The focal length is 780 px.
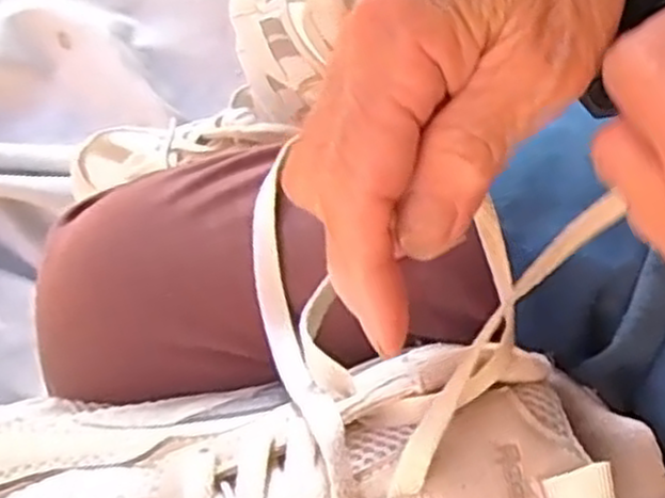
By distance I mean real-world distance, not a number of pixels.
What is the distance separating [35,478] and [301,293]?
0.282 ft

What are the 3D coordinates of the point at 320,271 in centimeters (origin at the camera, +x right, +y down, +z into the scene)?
(-0.2, 0.6, 27.4)

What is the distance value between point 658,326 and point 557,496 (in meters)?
0.097

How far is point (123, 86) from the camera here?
0.946 metres

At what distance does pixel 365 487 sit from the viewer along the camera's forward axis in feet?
0.720

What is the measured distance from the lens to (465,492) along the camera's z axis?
21.7 centimetres

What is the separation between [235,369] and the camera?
28.1 cm

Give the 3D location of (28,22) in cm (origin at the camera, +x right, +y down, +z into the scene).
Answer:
(-34.1, -26.6, 96.9)

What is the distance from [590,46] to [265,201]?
0.134 metres

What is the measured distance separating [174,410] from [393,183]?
123mm

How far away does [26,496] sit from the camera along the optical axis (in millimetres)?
223

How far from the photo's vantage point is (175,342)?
27.6 cm

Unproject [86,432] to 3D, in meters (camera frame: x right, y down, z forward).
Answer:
(-0.065, 0.049, 0.255)

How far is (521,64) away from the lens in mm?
183

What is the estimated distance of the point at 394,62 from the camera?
18.4cm

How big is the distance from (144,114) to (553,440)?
795 millimetres

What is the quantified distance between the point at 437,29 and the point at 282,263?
118 millimetres

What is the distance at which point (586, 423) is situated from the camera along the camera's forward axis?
0.913 ft
